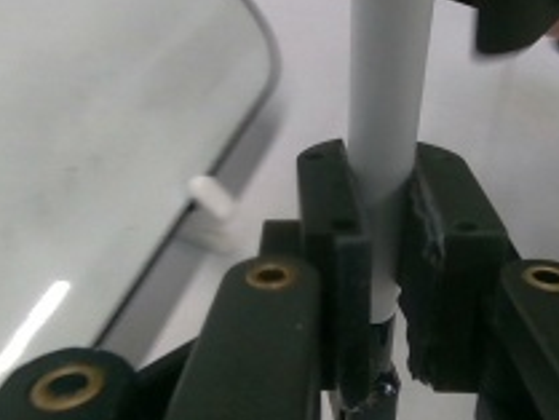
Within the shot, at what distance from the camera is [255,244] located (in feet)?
0.881

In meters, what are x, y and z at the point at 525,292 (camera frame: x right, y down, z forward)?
(0.033, 0.011, 0.073)

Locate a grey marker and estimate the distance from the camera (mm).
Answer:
[389,73], 91 mm

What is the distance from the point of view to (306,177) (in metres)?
0.101

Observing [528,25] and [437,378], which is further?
[528,25]

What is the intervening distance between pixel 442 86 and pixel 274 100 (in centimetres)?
11.9

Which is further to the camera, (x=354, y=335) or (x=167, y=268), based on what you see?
(x=167, y=268)

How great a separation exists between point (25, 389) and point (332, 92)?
0.311 metres

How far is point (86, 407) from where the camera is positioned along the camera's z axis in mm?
63

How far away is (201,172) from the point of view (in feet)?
0.817

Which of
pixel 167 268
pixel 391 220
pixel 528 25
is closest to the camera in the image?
pixel 391 220

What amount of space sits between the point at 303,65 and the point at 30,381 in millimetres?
329

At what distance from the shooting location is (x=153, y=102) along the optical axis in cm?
24.2

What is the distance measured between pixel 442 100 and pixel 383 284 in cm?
28.4

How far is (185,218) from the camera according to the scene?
0.236m

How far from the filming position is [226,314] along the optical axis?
7.2 cm

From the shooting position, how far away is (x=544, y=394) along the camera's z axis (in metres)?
0.062

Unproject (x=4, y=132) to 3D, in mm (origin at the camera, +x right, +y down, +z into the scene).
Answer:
(-86, -24, 194)
